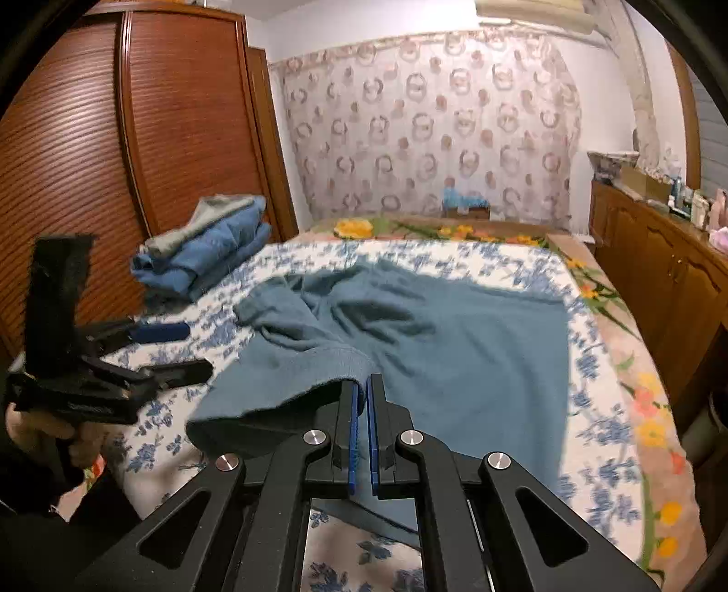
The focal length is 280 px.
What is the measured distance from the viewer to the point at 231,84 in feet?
3.076

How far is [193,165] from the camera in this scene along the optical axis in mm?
872

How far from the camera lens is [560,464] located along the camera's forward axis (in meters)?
0.121

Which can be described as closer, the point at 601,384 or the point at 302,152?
the point at 601,384

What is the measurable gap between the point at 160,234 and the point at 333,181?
157.1 centimetres

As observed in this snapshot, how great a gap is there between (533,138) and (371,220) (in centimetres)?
128.5

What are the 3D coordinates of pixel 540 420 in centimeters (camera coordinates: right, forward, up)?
(12.0, 15.2, -8.2)

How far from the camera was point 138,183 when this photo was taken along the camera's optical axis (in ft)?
2.183

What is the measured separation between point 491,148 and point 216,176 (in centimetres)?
167.8

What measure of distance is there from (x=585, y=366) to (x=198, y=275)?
0.488 meters

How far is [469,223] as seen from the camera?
139.6 centimetres

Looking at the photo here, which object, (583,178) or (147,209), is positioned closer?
(147,209)

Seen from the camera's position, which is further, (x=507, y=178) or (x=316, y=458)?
(x=507, y=178)

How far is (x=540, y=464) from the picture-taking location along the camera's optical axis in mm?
126

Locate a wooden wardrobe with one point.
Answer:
(112, 159)

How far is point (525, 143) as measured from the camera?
1501mm

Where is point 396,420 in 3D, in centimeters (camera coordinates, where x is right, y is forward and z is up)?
(1.1, 8.7, -4.1)

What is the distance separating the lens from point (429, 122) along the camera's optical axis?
167.1 cm
